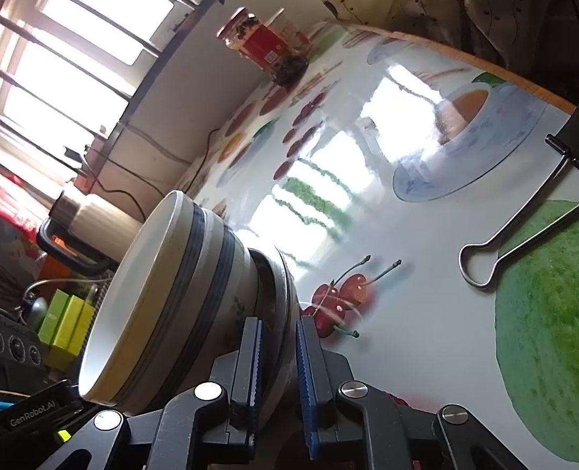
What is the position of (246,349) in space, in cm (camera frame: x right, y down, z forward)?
(-1.3, 3.6, 9.8)

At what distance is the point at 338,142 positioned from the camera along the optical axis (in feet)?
0.799

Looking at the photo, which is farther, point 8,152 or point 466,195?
point 8,152

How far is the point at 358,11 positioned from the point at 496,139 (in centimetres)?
48.6

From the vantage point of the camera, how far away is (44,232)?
52.3cm

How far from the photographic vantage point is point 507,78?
0.135m

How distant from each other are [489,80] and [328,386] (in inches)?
6.92

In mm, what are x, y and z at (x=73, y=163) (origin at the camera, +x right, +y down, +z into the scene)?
(-617, -210, 773)

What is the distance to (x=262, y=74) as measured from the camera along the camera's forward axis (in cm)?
66.5

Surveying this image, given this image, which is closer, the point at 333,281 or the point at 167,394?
the point at 167,394

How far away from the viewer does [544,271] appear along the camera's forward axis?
0.280 ft

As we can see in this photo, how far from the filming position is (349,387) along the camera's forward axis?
7.9 cm

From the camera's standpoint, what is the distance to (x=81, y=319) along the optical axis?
0.676m

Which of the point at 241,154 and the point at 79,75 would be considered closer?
the point at 241,154

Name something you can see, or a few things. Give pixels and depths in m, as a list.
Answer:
- banded bowls (163, 301): 0.100 m
- kettle (89, 221): 0.596 m

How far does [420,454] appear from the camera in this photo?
6.3cm

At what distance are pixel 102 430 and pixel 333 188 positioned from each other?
0.192 metres

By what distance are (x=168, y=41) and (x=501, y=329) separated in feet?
2.592
